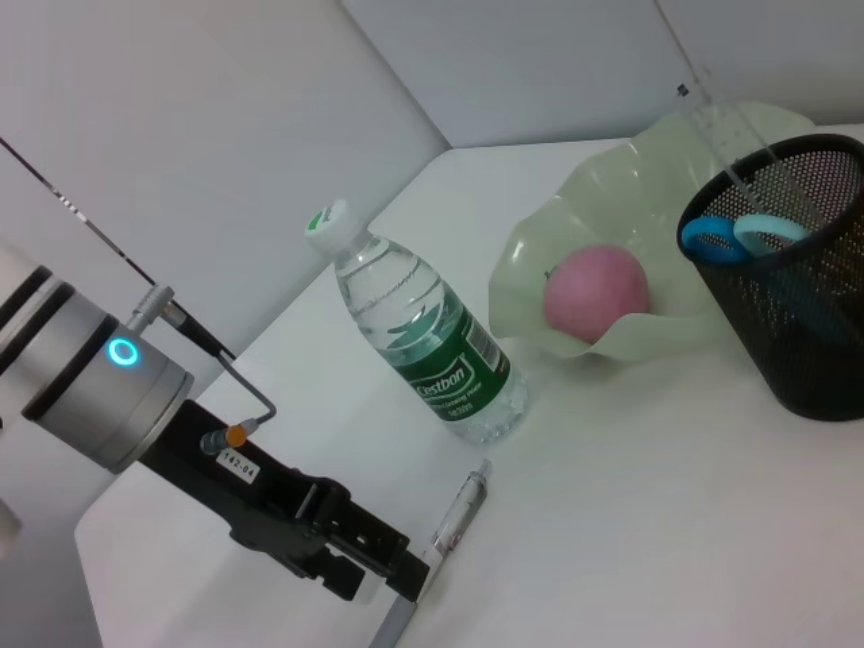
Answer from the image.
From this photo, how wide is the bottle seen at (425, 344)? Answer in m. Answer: roughly 0.058 m
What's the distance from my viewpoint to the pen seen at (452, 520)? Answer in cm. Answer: It's 47.8 cm away.
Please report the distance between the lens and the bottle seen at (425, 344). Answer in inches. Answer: Depth: 18.9 in.
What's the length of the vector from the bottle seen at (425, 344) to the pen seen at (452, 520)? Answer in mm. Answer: Around 104 mm, point to point.
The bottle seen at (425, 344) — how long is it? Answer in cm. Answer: It's about 18.1 cm long.
